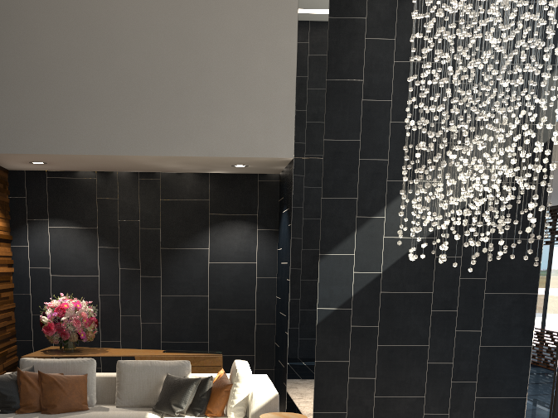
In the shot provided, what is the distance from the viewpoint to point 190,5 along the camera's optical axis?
7683mm

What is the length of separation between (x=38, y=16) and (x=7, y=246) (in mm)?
2497

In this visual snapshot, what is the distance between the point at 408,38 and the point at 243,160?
6.39 feet

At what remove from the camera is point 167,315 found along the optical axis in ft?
28.6

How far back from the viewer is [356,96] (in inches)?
307

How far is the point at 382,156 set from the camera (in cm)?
778

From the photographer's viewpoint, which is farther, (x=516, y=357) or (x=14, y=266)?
(x=14, y=266)

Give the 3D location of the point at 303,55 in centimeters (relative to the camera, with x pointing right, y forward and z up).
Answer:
(22, 777, 142)

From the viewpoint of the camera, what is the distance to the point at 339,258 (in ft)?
25.2

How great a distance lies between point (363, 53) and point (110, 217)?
331 cm

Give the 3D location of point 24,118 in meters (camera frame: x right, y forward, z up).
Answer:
(-2.51, 7.43, 0.87)

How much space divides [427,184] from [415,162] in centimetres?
134

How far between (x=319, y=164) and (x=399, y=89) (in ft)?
3.42

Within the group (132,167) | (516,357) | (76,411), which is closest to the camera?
(76,411)

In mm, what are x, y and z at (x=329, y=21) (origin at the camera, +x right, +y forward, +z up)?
(466, 7814, 1725)

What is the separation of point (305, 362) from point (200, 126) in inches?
103

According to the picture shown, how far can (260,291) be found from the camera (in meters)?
8.85

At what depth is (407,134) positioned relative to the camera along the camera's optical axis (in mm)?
6698

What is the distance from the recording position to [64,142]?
24.5ft

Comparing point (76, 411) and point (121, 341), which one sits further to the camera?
point (121, 341)

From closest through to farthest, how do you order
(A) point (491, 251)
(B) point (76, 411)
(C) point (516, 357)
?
(B) point (76, 411)
(A) point (491, 251)
(C) point (516, 357)

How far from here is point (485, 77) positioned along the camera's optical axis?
6.61 meters
